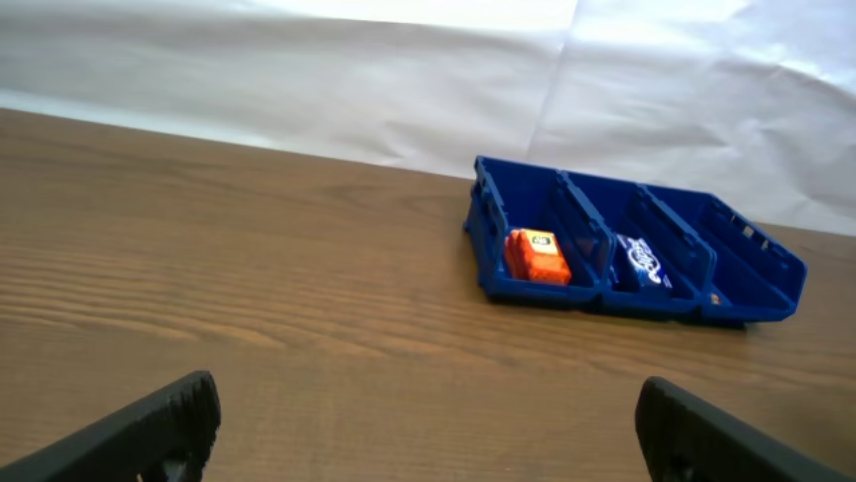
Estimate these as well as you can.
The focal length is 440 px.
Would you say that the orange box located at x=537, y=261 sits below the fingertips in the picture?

No

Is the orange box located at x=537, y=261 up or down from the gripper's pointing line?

Down

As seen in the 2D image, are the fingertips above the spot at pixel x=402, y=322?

No

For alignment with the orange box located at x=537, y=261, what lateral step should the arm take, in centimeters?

Right by 8.8 centimeters

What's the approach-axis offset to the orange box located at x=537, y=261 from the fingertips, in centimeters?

27.5 centimeters

